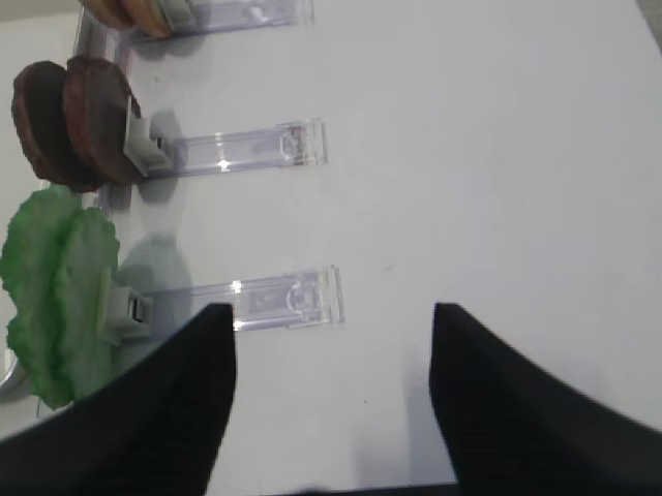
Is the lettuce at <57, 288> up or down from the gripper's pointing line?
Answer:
It's down in the gripper's frame.
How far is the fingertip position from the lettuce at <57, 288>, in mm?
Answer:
The gap is 180 mm.
